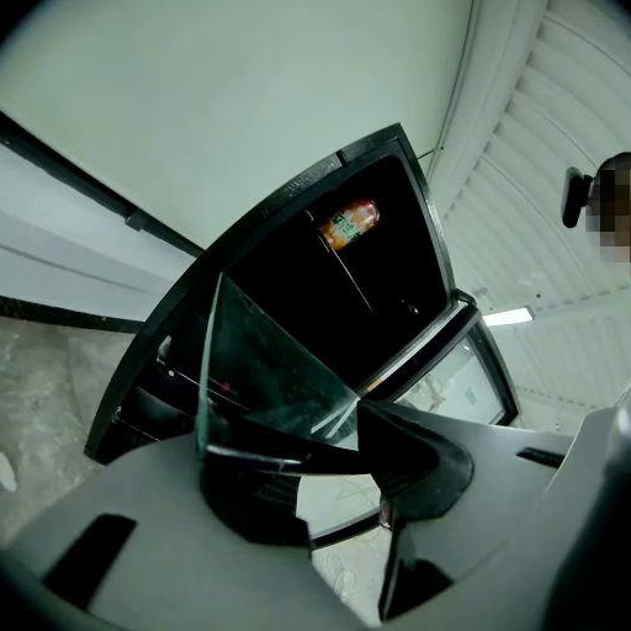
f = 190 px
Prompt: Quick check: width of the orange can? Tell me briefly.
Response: Approximately 5.0 cm.

